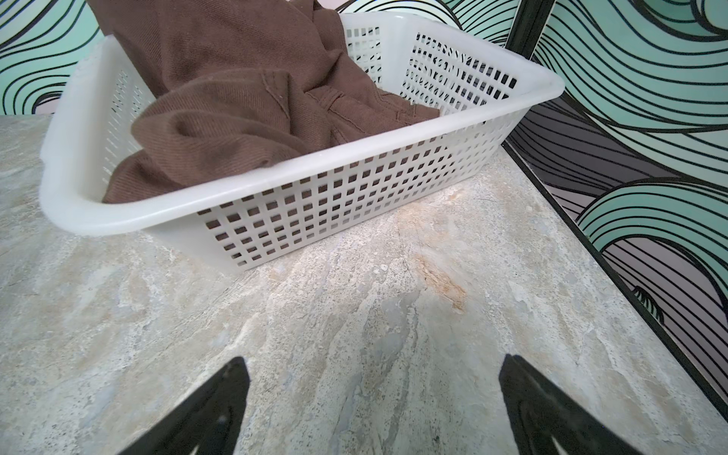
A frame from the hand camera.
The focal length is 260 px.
the crumpled brown garment at (x=236, y=102) depth ... 158 mm
depth of the point at (x=85, y=319) ... 175 mm
the point at (x=479, y=170) z-depth ... 289 mm
straight-line distance the point at (x=360, y=82) to the point at (x=85, y=319) ... 314 mm
Distance (the crumpled brown garment at (x=236, y=102), the point at (x=465, y=21)) ... 368 mm
